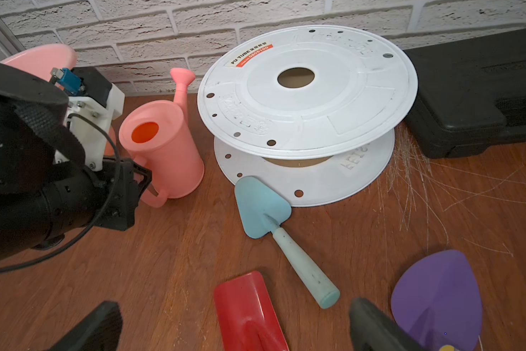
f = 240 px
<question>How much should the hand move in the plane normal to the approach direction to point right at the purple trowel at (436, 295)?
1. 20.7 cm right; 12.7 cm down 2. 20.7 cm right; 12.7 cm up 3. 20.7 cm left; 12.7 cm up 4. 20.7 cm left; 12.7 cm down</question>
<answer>1</answer>
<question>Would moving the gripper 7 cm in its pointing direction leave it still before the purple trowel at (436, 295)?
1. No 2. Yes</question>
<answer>2</answer>
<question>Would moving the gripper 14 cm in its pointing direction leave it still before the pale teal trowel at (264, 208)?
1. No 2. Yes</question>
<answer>2</answer>
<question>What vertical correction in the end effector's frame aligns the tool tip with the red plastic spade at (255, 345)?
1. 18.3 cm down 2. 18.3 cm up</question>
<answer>1</answer>
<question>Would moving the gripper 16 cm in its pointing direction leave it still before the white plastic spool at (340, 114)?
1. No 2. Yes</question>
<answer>2</answer>
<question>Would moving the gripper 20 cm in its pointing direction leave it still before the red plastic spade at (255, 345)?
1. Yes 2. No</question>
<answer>2</answer>
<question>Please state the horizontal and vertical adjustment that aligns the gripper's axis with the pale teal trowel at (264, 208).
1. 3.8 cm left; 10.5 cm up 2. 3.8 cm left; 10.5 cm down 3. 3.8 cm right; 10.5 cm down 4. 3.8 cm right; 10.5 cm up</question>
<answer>3</answer>
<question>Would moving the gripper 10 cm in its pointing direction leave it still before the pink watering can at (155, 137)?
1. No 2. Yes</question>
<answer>2</answer>
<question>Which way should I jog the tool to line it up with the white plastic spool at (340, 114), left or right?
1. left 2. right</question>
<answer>2</answer>
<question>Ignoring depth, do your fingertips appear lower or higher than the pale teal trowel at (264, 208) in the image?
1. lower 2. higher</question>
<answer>1</answer>
